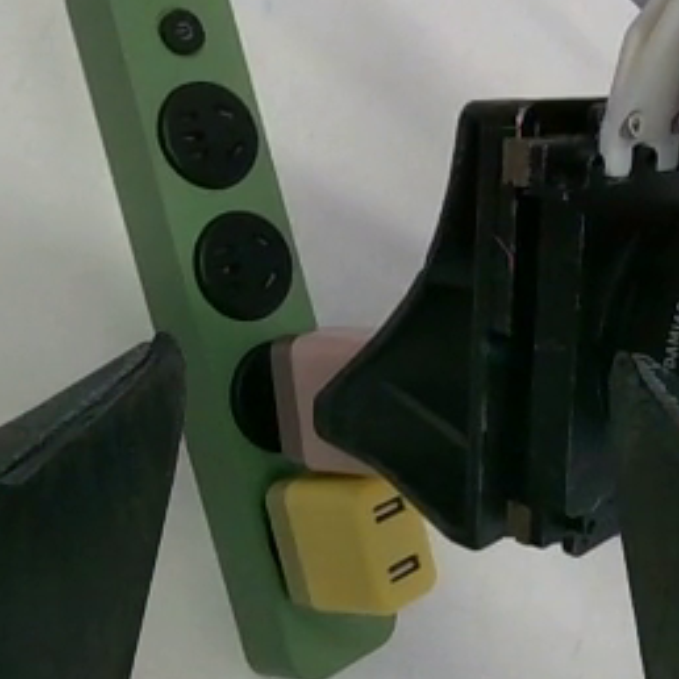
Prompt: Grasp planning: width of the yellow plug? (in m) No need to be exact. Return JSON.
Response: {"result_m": 0.05}

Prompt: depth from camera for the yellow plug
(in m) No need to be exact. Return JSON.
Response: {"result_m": 0.30}

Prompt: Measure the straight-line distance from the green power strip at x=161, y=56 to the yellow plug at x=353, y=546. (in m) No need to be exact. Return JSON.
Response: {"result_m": 0.17}

